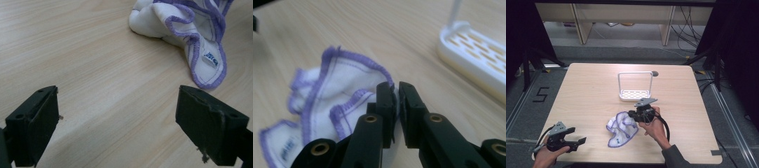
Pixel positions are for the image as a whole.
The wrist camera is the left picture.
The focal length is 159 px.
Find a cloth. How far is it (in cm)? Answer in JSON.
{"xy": [184, 28], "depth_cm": 16.9}
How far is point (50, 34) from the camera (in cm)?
18.9
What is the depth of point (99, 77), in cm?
16.7
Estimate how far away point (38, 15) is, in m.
0.205
